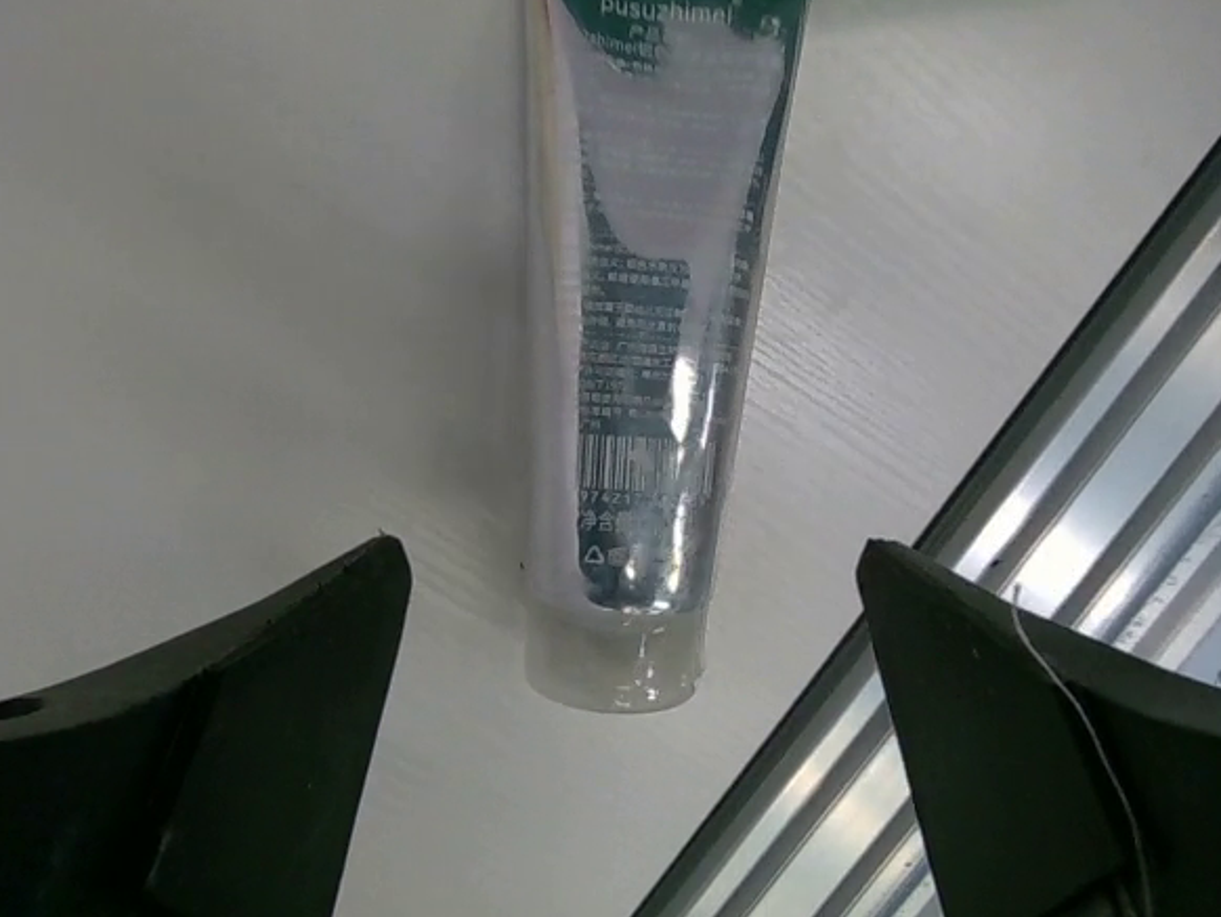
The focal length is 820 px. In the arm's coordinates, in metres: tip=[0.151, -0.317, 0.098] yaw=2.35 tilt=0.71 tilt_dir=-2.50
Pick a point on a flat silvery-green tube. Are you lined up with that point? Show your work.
Flat silvery-green tube: pixel (657, 305)
Going straight down, the gripper lands at: (617, 504)
Error right in the image ≈ 0.010 m
Error up in the image ≈ 0.047 m
Image right, in the arm's axes = (cos(yaw), sin(yaw)) = (cos(2.35), sin(2.35)) = (-0.703, 0.711)
Image up, in the arm's axes = (-sin(yaw), cos(yaw)) = (-0.711, -0.703)
Move = error right × image right + error up × image up = 0.010 × (-0.703, 0.711) + 0.047 × (-0.711, -0.703) = (-0.040, -0.026) m
Goal = tip + move = (0.151, -0.317) + (-0.040, -0.026) = (0.111, -0.343) m
Distance to move = √((-0.040)² + (-0.026)²) = 0.048 m
Lined up (within 0.02 m)? 0.048 ≥ 0.02, so no
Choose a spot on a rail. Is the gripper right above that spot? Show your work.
Rail: pixel (1066, 578)
Going straight down, the gripper lands at: (617, 504)
Error right in the image ≈ 0.145 m
Error up in the image ≈ -0.035 m
Image right, in the arm's axes = (cos(yaw), sin(yaw)) = (cos(2.35), sin(2.35)) = (-0.703, 0.711)
Image up, in the arm's axes = (-sin(yaw), cos(yaw)) = (-0.711, -0.703)
Move = error right × image right + error up × image up = 0.145 × (-0.703, 0.711) + (-0.035) × (-0.711, -0.703) = (-0.077, 0.128) m
Goal = tip + move = (0.151, -0.317) + (-0.077, 0.128) = (0.074, -0.189) m
Distance to move = √((-0.077)² + 0.128²) = 0.149 m
Lined up (within 0.02 m)? 0.149 ≥ 0.02, so no
